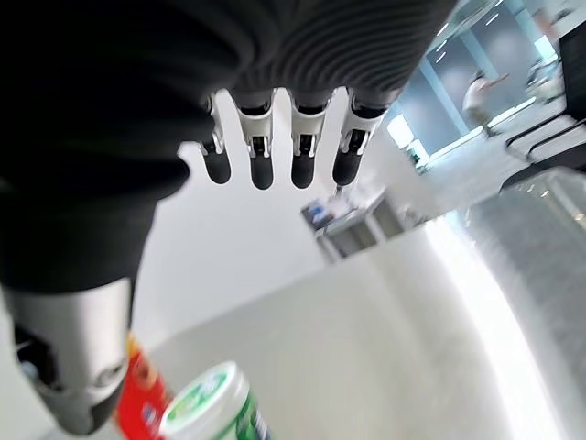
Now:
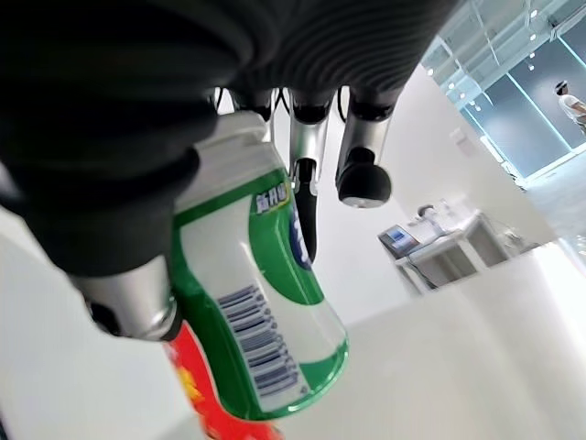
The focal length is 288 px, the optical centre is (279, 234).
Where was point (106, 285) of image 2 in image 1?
on the gripper
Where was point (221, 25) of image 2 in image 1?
on the gripper
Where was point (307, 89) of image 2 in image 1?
on the gripper
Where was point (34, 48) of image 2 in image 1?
on the gripper
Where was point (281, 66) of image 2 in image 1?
on the gripper
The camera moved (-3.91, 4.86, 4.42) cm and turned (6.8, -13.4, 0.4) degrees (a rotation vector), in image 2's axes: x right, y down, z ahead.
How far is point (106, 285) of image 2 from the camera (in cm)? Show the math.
Match in image 1: it moves with the camera, so can't triangulate
Estimated depth ≈ 6.4 cm
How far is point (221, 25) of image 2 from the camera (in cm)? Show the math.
Match in image 1: it moves with the camera, so can't triangulate
Estimated depth ≈ 5.0 cm
